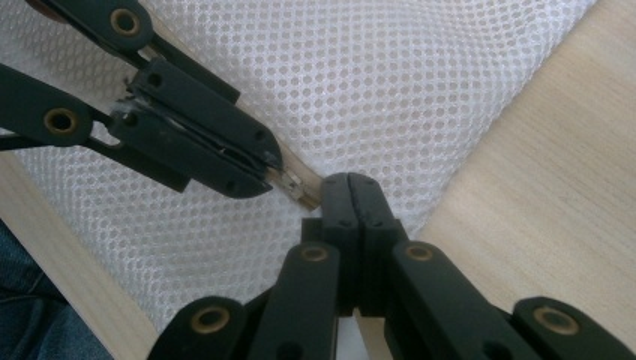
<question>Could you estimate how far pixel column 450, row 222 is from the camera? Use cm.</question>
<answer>11.3</answer>
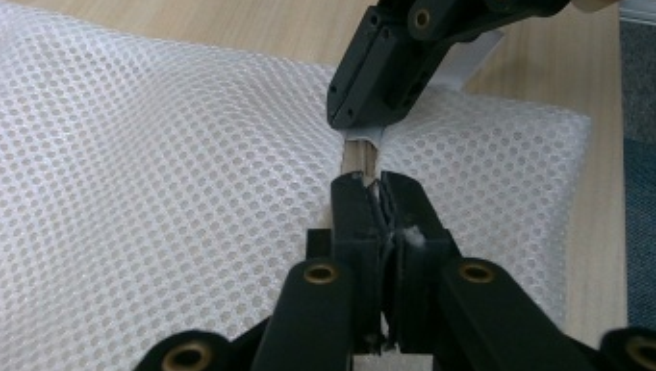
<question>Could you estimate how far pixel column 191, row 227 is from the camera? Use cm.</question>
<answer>13.6</answer>
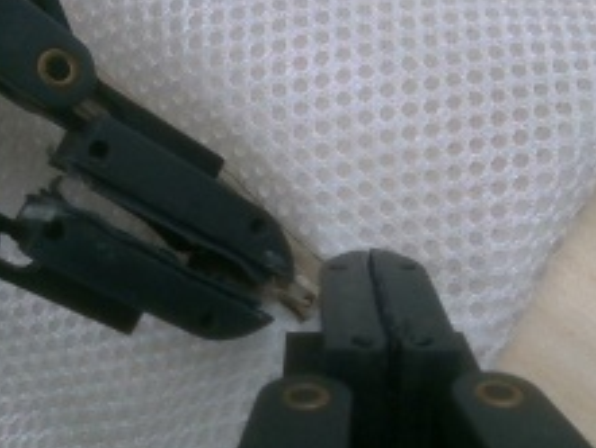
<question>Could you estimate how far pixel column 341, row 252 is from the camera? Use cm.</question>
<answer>11.3</answer>
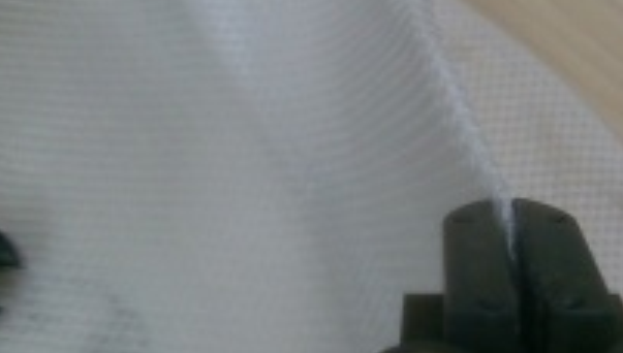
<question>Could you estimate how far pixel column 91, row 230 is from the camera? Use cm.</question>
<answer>23.4</answer>
